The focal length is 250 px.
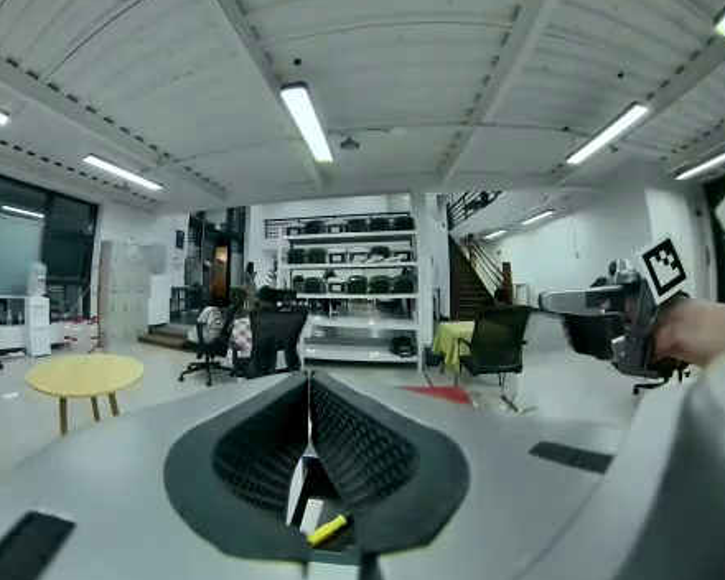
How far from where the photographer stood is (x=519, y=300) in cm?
641.9

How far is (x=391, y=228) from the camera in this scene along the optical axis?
3.658m

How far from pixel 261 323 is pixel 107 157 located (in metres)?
3.396

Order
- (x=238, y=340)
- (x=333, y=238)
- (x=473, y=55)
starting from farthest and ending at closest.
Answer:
1. (x=333, y=238)
2. (x=238, y=340)
3. (x=473, y=55)

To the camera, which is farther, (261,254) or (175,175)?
(261,254)

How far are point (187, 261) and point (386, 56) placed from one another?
5.241 metres

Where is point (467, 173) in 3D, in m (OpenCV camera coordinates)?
(1.841, -1.891, 3.916)

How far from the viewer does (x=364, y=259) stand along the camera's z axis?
3.544 m

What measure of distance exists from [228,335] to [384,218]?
274.1cm

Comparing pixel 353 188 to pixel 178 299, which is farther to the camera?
pixel 178 299

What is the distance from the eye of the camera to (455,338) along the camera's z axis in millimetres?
2690

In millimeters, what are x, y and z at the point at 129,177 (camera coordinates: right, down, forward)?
(-2946, -1388, 2087)

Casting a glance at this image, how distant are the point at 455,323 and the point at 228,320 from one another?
283.0 cm

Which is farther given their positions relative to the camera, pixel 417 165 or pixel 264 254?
pixel 264 254

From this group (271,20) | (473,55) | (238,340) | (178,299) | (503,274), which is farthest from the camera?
(503,274)

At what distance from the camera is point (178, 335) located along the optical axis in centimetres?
382.8

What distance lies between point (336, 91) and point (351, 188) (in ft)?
6.802

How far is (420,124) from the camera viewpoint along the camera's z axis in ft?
7.999

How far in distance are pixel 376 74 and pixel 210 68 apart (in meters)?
1.428

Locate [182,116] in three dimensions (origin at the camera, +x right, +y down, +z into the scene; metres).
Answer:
(-1.815, -1.794, 1.741)

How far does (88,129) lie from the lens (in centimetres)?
120.9

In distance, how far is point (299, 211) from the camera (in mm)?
5571

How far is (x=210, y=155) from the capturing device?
257.6cm
